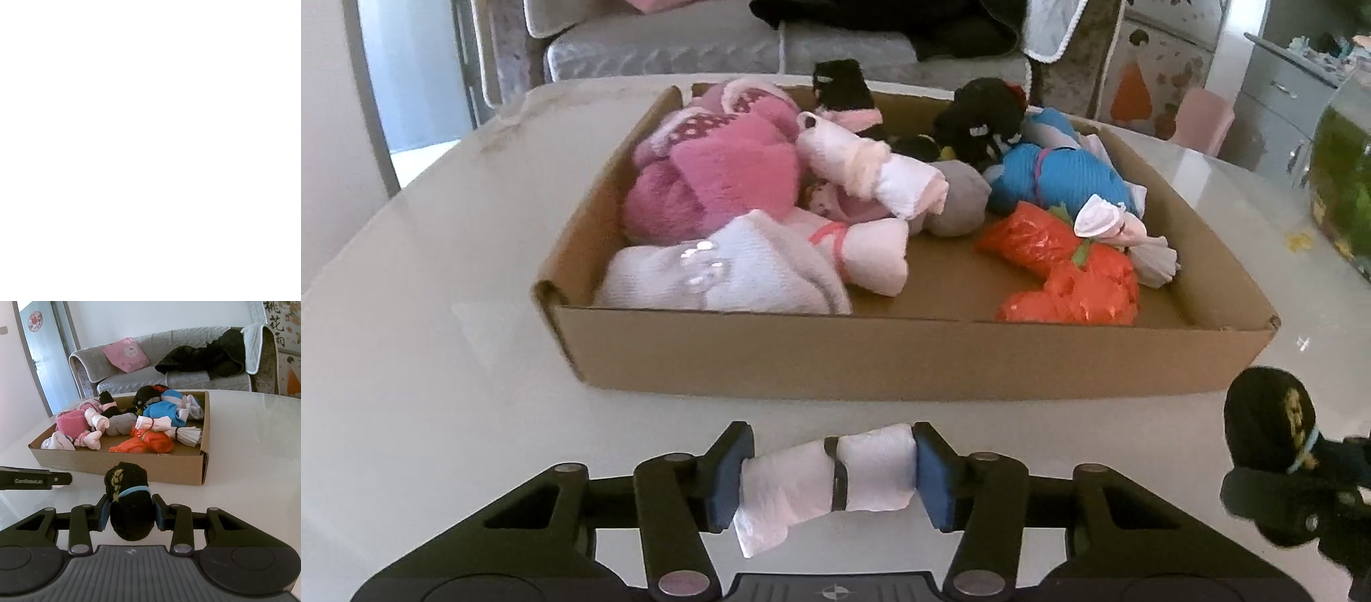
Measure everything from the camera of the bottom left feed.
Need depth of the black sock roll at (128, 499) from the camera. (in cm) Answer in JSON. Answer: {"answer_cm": 11.4}
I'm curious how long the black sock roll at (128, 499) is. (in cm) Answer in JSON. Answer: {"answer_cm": 6.0}
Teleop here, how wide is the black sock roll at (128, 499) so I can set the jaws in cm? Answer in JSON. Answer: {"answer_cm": 2.9}
